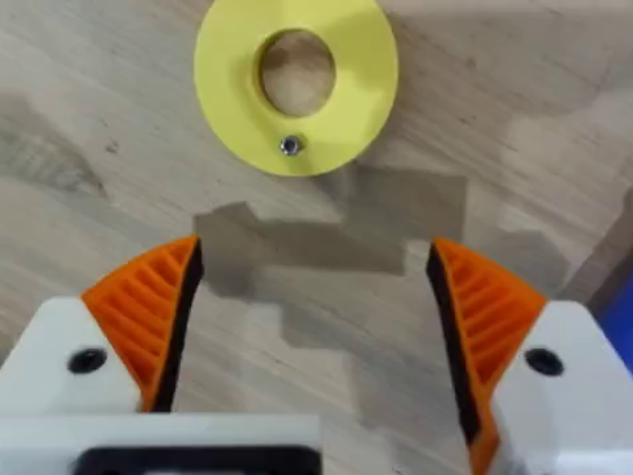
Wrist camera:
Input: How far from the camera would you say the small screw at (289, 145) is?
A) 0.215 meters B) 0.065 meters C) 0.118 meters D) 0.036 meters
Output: A)
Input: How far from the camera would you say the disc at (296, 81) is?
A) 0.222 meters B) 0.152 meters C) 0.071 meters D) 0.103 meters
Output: A)
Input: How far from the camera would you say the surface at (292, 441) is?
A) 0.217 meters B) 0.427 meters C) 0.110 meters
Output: C)
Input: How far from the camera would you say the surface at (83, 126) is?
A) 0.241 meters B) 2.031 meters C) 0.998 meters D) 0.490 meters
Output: A)
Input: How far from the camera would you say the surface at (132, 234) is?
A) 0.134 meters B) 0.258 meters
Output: B)
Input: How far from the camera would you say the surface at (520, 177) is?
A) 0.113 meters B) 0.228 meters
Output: B)
